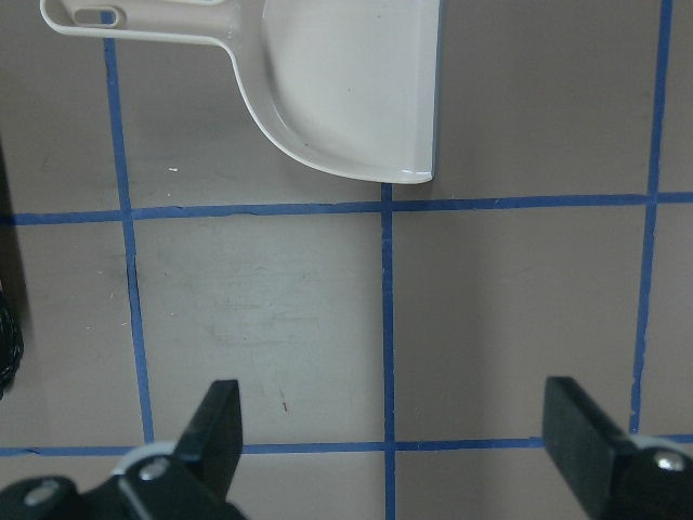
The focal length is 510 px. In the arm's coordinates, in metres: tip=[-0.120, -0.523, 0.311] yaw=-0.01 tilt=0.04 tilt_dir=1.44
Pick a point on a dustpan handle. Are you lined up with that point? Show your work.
Dustpan handle: pixel (203, 22)
Spot straight below the gripper: (373, 245)
Gap right in the picture ≈ -0.124 m
Gap up in the picture ≈ 0.178 m
Picture right, in the arm's axes = (cos(yaw), sin(yaw)) = (cos(-0.01), sin(-0.01)) = (1.000, -0.010)
Picture up, in the arm's axes = (-sin(yaw), cos(yaw)) = (0.010, 1.000)
Move = gap right * picture right + gap up * picture up = -0.124 * (1.000, -0.010) + 0.178 * (0.010, 1.000) = (-0.122, 0.179) m
Target = tip + move = (-0.120, -0.523) + (-0.122, 0.179) = (-0.242, -0.344) m
Length of the move = sqrt((-0.122)^2 + 0.179^2) = 0.217 m
Lined up (within 0.02 m)? 0.217 >= 0.02, so no
